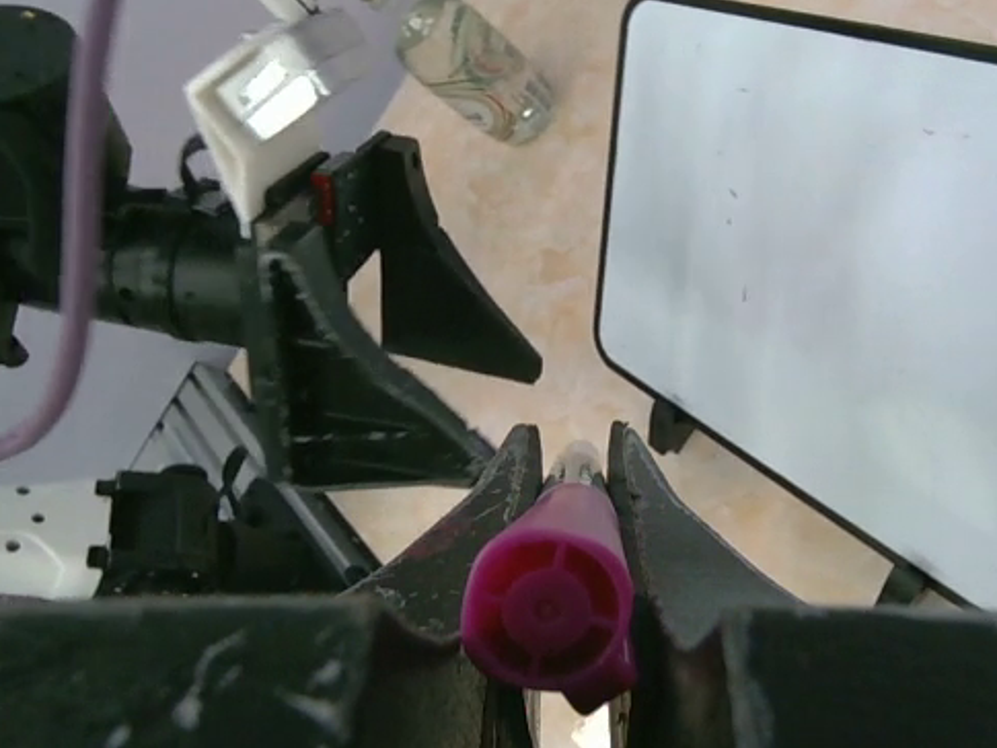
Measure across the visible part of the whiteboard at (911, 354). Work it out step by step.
True span ≈ 20.7 cm
Opposite edges: (879, 545), (965, 45)
Span in the image = √((965 - 879)² + (545 - 45)²) = 507 px
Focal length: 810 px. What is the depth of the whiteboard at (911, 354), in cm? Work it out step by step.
Depth = focal length · true span / span in the image = 810 · 20.7 / 507 = 33.1 cm
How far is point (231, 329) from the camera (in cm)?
30.5
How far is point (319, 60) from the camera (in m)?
0.250
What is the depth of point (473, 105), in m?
0.594
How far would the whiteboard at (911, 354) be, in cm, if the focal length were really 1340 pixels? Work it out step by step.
Depth = focal length · true span / span in the image = 1340 · 20.7 / 507 = 54.7 cm
